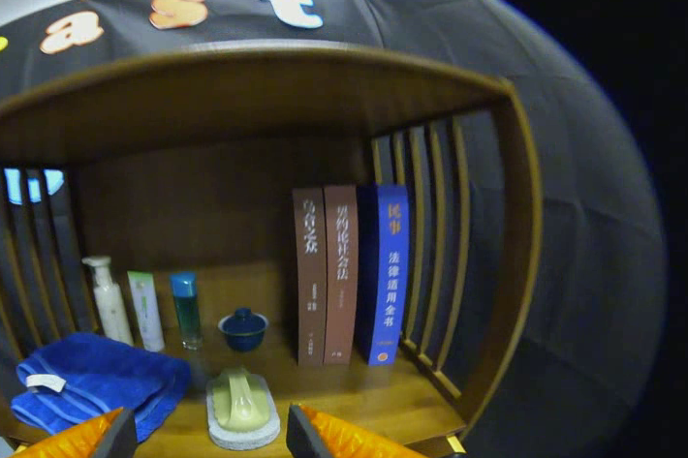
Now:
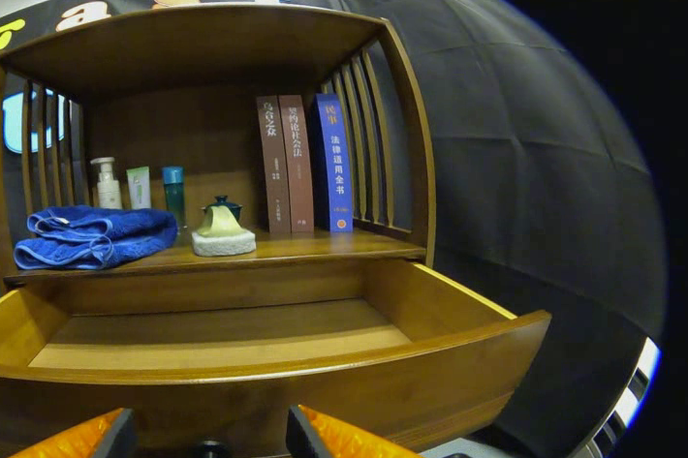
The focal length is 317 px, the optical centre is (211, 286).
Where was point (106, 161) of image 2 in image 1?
[101, 263]
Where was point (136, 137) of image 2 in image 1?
[137, 214]
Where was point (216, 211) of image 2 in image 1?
[234, 388]
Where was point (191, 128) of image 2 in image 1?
[205, 204]
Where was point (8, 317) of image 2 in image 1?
out of view
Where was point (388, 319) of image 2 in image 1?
out of view
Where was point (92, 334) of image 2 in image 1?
out of view
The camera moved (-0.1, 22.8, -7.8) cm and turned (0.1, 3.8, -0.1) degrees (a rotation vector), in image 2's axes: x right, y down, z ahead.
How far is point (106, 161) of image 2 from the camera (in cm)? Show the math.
Match in image 1: (101, 263)
Lens distortion: too large to triangulate
Depth by eye ≈ 53.1 cm
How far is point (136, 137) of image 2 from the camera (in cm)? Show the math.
Match in image 1: (137, 214)
Lens distortion: too large to triangulate
Depth by eye ≈ 60.3 cm
